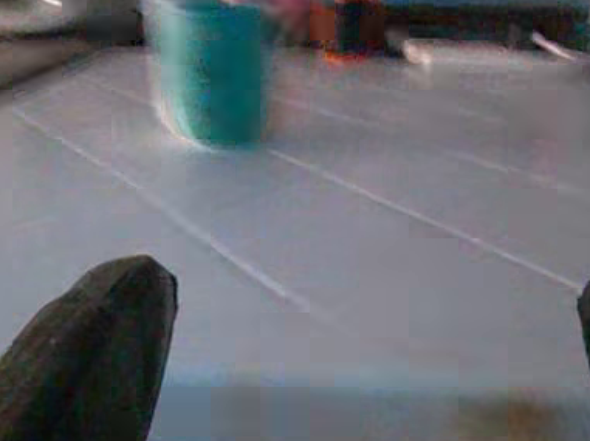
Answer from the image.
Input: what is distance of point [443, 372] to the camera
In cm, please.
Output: 23.4 centimeters or so.
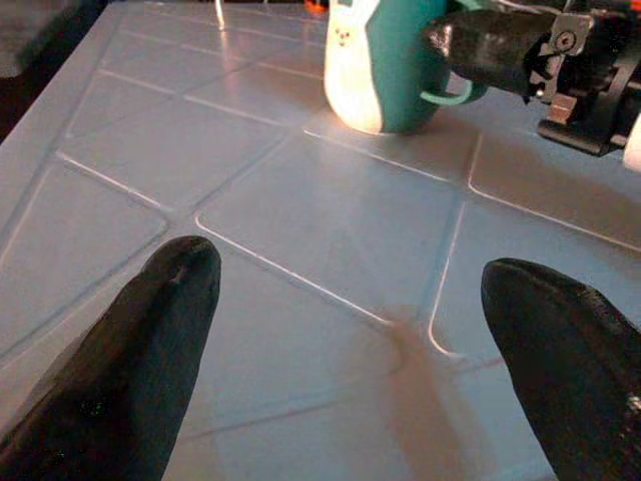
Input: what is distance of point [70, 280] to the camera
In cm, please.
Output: 14.1 centimeters or so.
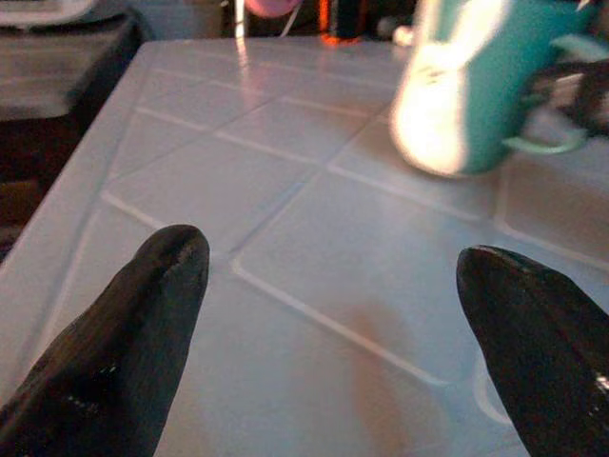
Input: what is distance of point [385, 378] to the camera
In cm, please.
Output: 12.8 centimeters or so.
